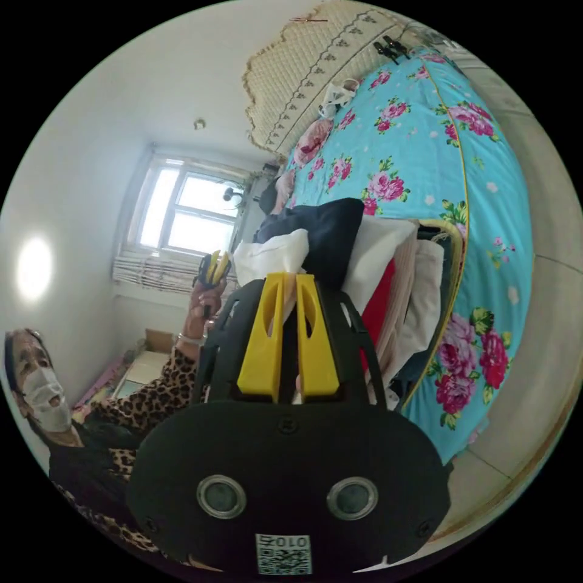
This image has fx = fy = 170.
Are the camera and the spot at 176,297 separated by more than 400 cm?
no
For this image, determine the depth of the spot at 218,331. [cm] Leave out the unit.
7.9
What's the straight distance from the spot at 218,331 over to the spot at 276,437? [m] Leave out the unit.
0.055
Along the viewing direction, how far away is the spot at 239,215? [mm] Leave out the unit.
2421
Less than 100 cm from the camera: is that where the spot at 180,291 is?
no
